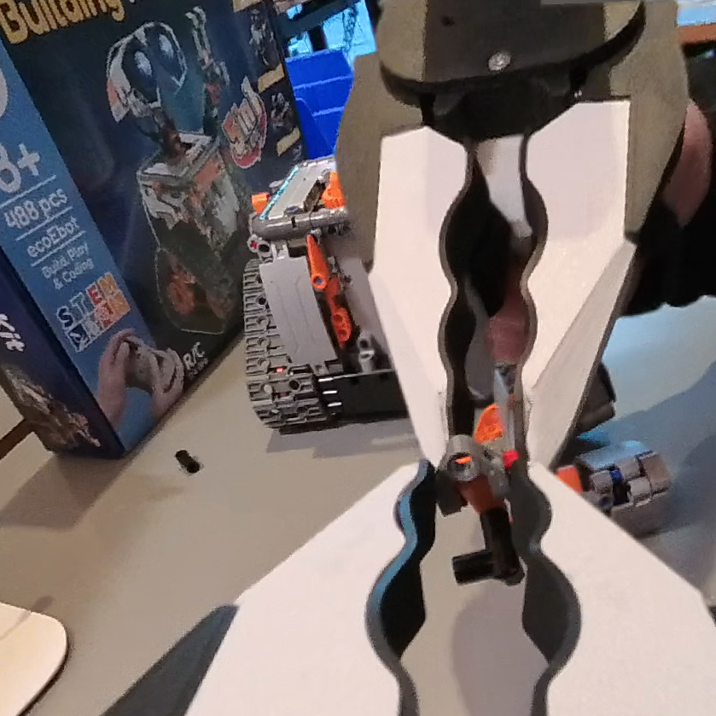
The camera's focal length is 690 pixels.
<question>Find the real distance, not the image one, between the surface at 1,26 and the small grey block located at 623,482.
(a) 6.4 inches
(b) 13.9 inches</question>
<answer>(b)</answer>
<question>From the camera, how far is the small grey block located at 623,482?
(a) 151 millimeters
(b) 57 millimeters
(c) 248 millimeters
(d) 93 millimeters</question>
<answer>(c)</answer>
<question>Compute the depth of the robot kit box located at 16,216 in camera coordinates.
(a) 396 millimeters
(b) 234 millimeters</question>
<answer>(a)</answer>
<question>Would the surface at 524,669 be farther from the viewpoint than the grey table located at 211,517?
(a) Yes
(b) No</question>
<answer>(b)</answer>
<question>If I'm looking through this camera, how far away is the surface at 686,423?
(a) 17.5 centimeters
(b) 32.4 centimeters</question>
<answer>(b)</answer>
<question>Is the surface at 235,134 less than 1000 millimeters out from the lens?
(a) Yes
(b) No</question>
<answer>(a)</answer>
